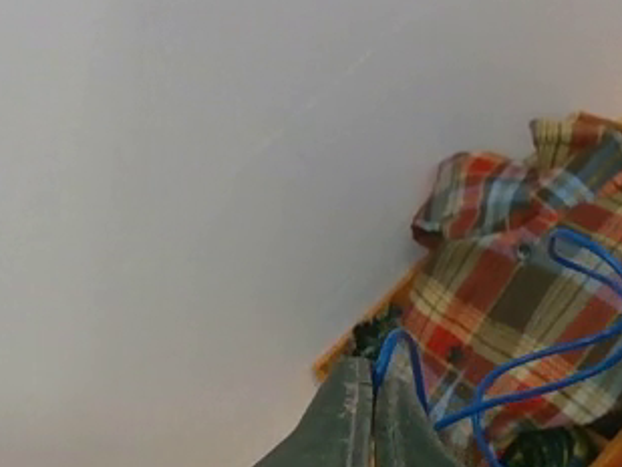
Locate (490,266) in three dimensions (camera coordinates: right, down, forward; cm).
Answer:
(11.9, 2.2, 57.0)

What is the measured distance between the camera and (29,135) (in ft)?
1.816

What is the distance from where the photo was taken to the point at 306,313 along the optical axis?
709mm

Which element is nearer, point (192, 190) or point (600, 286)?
point (600, 286)

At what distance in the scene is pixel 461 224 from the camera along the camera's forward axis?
630 millimetres

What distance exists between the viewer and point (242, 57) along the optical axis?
610 mm

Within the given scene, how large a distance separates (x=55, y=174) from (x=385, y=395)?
1.565 ft

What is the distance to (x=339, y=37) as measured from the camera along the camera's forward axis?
25.35 inches

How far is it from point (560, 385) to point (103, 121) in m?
0.330

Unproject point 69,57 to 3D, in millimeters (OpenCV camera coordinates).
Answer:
(-146, -107, 550)

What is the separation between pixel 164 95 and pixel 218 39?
0.053 m

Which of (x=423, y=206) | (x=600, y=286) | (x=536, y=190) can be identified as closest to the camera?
(x=600, y=286)

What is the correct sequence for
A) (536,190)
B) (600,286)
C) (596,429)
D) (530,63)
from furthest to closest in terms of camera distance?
(530,63), (536,190), (596,429), (600,286)

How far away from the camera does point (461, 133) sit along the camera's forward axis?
2.411 ft

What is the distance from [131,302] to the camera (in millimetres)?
627

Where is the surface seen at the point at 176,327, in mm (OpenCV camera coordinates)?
(-99, 70, 652)

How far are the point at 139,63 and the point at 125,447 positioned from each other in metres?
0.286

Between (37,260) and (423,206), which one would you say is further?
(423,206)

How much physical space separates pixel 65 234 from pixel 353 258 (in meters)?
0.237

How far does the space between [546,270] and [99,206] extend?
0.295m

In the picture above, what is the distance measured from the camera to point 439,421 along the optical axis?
55.0 centimetres

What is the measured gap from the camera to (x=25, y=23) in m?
0.531

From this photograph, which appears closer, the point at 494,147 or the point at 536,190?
the point at 536,190
